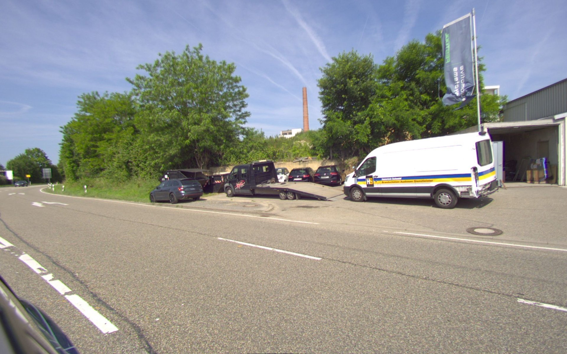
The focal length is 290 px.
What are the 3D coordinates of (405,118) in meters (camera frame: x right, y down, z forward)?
(9.17, -4.10, 21.44)

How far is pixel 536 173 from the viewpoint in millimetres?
13472

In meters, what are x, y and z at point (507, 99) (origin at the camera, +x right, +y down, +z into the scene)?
(14.94, -4.86, 19.25)

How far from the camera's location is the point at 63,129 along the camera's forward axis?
43.7 meters

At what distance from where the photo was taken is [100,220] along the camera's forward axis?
11.5 metres

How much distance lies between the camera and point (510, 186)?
493 inches

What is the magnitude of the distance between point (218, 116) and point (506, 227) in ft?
77.9

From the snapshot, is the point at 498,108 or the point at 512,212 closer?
the point at 512,212

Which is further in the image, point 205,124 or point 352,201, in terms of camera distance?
point 205,124

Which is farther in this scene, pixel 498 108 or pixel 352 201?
pixel 498 108

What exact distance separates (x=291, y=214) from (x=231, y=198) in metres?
8.28

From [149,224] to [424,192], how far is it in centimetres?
987

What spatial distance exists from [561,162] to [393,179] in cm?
736

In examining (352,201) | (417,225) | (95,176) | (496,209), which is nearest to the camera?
(417,225)

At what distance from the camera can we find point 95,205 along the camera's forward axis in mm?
18173

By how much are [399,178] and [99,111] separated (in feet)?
121

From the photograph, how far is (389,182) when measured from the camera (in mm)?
11885

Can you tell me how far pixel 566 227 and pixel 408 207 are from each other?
4375 millimetres

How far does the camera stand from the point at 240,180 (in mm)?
18756

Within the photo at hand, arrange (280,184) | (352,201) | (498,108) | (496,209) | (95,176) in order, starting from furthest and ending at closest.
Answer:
(95,176), (498,108), (280,184), (352,201), (496,209)

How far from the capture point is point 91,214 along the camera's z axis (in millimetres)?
13624

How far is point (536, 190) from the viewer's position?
11.4 m

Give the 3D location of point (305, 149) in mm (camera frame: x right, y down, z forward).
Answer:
(2442, -2364, 26974)
